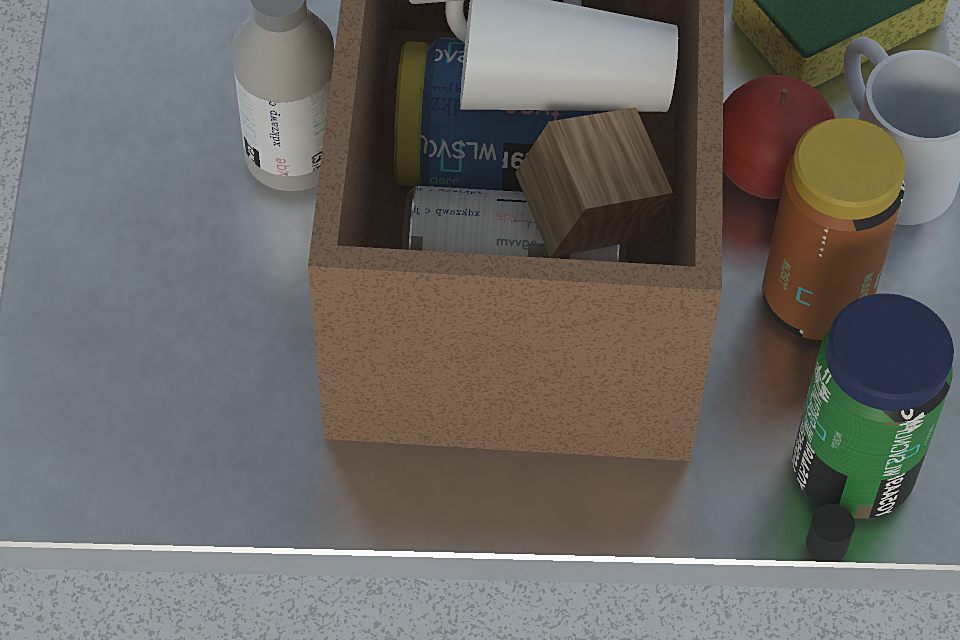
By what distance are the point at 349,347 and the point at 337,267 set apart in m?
0.07

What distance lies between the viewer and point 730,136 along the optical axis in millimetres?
1306

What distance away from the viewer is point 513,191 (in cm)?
127.6

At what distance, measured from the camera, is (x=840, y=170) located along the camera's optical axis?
119.2 centimetres

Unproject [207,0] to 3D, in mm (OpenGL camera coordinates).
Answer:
(-168, 197, -1420)

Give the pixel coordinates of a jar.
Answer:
(873, 404)

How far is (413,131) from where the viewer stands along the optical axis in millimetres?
1276

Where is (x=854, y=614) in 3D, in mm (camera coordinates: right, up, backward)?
(323, -254, -1983)

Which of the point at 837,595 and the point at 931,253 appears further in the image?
the point at 837,595

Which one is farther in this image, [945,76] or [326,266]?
[945,76]

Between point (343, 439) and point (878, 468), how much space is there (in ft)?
0.95

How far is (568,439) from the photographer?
4.063 feet

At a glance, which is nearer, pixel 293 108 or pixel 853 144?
pixel 853 144

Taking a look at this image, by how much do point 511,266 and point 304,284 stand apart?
22.8cm

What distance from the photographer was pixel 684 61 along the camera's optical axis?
51.39 inches

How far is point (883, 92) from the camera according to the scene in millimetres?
1324

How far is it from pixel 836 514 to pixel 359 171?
1.020ft

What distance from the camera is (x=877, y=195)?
3.882ft
